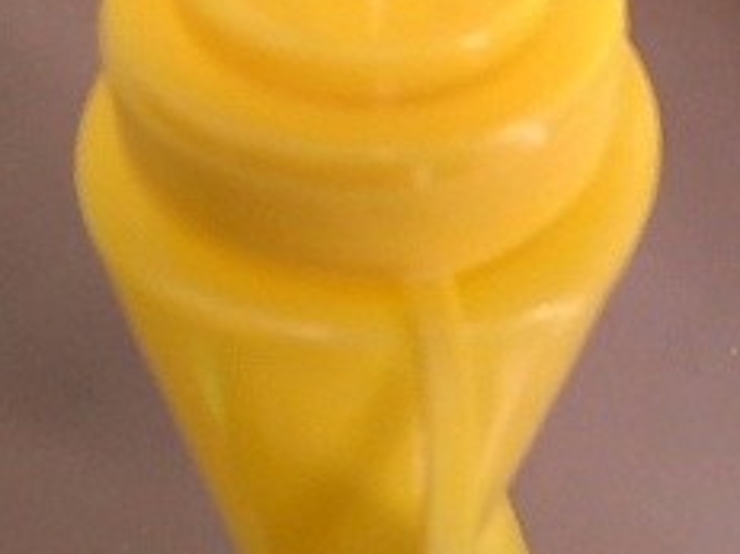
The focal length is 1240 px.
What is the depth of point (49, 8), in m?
0.387
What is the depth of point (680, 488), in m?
0.619
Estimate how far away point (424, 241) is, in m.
0.093
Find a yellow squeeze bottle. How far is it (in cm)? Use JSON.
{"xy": [373, 136], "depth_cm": 8.9}
